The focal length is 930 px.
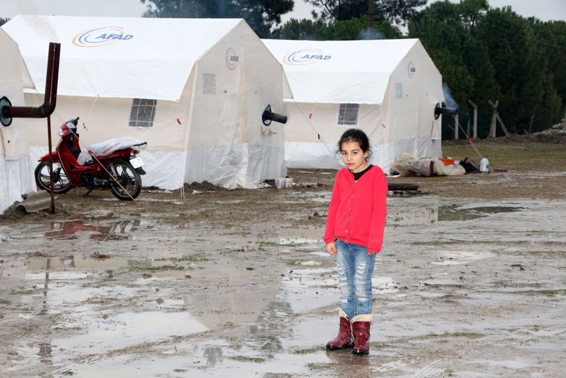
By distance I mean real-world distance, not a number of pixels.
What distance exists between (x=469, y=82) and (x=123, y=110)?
33.6 m

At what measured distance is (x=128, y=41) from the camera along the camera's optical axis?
20000 mm

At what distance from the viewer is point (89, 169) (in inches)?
655

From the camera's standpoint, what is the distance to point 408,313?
720 cm

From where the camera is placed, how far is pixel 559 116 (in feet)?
226

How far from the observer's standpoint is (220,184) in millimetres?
20219

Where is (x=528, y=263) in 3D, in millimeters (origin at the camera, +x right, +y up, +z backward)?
(2594, -789, -9867)

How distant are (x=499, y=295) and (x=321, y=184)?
45.4ft

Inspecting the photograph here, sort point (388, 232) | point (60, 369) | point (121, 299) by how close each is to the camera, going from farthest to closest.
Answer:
point (388, 232), point (121, 299), point (60, 369)

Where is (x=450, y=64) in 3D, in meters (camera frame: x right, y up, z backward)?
(8.74, 6.47, -48.66)

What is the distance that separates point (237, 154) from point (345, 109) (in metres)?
7.46

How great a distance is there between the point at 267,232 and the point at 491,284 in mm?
4455

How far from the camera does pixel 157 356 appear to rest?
5.85 meters

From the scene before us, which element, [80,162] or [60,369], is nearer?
[60,369]

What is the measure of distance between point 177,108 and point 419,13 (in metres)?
49.9

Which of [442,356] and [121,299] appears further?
[121,299]

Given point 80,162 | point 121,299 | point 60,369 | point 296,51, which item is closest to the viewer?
point 60,369

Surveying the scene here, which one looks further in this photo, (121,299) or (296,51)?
(296,51)

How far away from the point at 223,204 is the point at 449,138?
145ft

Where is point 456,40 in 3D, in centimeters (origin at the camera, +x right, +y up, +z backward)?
(970, 832, -5225)

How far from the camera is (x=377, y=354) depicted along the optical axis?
600cm

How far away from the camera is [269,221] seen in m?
14.0

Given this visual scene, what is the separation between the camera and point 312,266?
9.60 m
